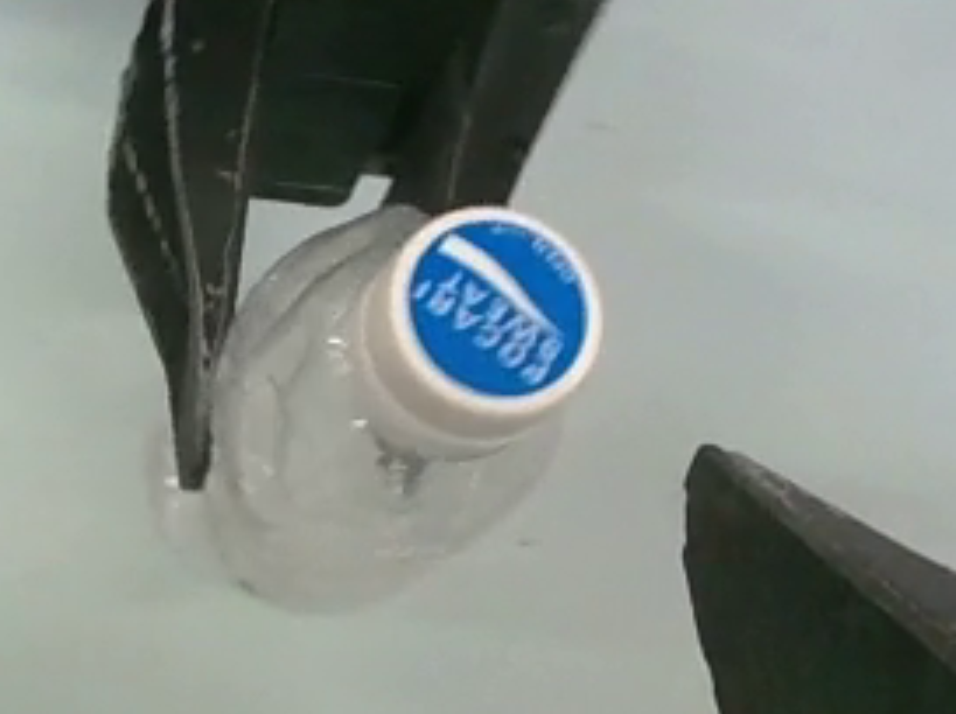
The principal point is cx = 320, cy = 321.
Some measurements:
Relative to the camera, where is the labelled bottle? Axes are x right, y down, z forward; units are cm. (1.0, 0.6, 17.8)
